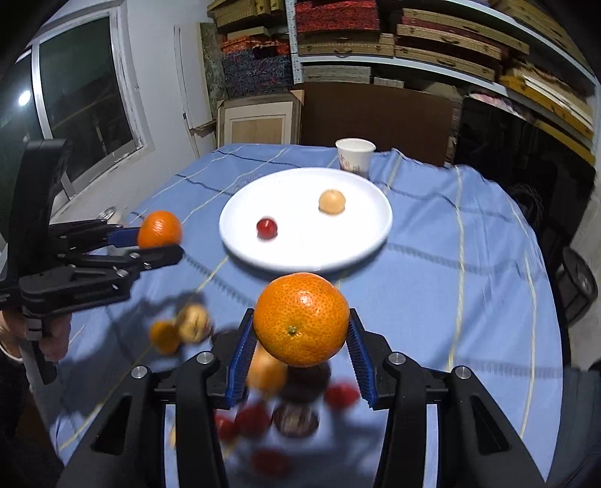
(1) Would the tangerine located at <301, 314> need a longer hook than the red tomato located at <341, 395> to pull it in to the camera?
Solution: no
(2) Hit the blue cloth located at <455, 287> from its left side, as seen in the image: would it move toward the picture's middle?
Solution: no
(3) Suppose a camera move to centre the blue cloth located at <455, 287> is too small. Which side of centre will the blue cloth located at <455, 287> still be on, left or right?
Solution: right
